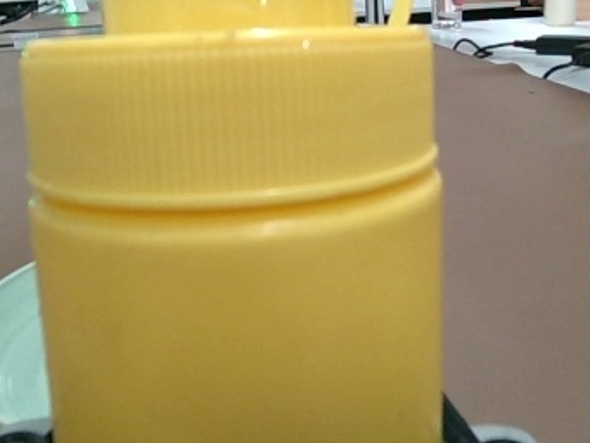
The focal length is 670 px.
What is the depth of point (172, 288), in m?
0.074
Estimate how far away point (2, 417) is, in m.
0.240
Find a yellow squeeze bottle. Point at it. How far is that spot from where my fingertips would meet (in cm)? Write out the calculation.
Where the fingertips would meet: pixel (282, 383), depth ~ 16.4 cm
Yellow squeeze bottle: pixel (236, 210), depth ~ 7.4 cm
Forward = object depth - fingertip depth = 7.4 - 16.4 = -9.0 cm
Right of the fingertips ~ 0.1 cm
Down from the fingertips ~ -5.2 cm
Total distance = sqrt(forward**2 + right**2 + down**2) = sqrt((-9.0)**2 + 0.1**2 + (-5.2)**2) = 10.4 cm
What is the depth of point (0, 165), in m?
0.650
